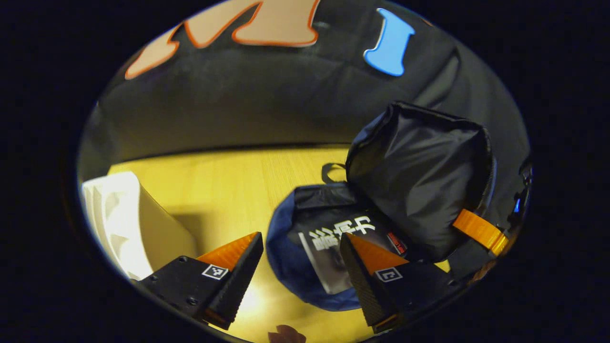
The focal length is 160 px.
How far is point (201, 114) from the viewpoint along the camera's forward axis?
0.241m

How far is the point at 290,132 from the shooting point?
0.365 meters

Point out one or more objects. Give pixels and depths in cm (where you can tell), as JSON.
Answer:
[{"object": "yellow wooden table", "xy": [224, 186], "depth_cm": 32.7}, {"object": "blue schoolbag", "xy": [286, 247]}, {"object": "white bookshelf", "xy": [119, 219]}, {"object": "book", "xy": [333, 247]}]

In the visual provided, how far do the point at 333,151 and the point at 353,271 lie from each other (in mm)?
437

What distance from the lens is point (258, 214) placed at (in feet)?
0.988

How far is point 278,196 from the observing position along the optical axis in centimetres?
33.9

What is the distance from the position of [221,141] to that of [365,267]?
387 millimetres

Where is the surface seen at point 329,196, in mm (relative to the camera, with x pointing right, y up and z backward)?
(45, -48, -279)

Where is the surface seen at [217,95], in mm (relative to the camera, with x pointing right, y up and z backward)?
(-165, 168, -215)

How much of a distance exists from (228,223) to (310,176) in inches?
9.53

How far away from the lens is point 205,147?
1.139ft

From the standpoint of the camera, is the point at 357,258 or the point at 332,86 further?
the point at 332,86

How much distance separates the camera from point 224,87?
0.676 ft

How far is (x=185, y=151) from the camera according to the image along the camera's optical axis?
1.076ft

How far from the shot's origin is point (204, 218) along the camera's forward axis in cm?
26.0

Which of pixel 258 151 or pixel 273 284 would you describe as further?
pixel 258 151

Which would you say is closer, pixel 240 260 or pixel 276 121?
pixel 240 260

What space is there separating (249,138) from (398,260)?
381mm
